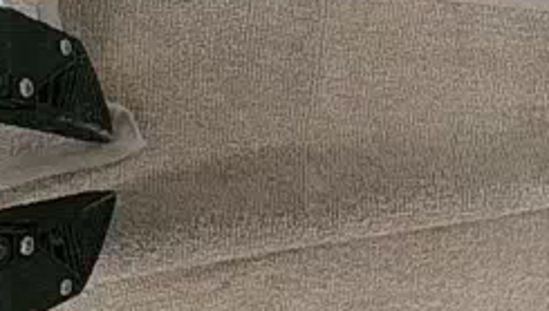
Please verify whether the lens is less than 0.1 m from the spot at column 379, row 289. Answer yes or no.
no
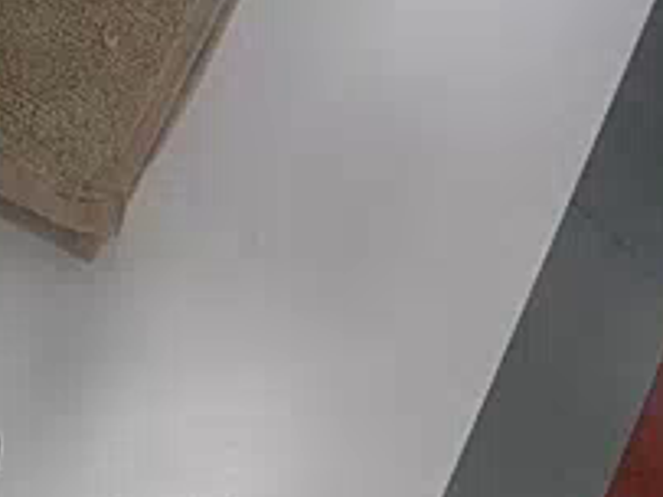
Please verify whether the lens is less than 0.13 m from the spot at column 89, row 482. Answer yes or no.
no
